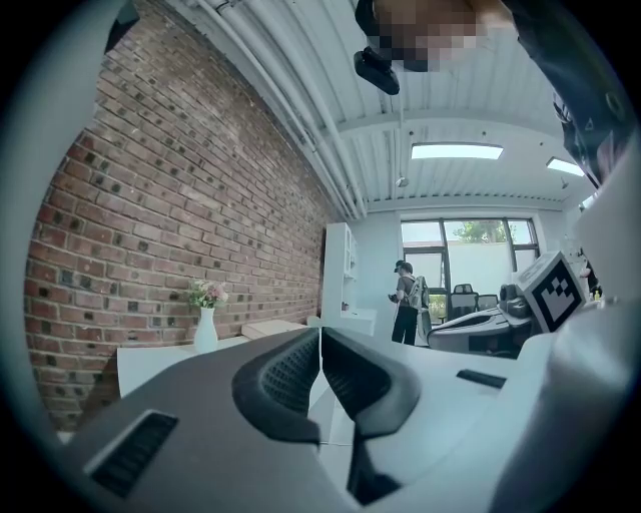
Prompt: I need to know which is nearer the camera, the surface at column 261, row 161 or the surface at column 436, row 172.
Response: surface at column 261, row 161

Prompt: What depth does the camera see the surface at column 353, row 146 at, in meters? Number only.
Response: 1.85

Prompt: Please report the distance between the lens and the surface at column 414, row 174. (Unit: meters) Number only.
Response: 2.22

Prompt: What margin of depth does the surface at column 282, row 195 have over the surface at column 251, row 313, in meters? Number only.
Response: 0.34

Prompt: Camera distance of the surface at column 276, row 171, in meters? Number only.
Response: 1.19

